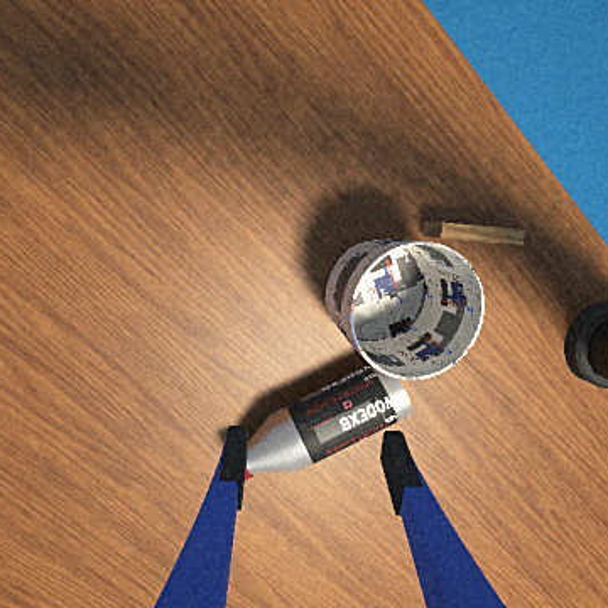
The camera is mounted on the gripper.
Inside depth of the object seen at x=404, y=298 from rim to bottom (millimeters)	96
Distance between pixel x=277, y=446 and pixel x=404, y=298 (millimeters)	183
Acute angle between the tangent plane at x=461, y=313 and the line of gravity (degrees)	1
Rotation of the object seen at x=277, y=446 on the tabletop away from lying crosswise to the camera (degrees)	24
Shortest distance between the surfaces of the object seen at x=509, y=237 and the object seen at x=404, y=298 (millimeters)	17
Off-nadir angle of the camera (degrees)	16
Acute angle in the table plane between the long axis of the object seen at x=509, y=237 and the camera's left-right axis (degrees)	5
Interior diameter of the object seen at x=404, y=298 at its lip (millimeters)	103
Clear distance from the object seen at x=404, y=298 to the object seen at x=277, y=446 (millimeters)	9
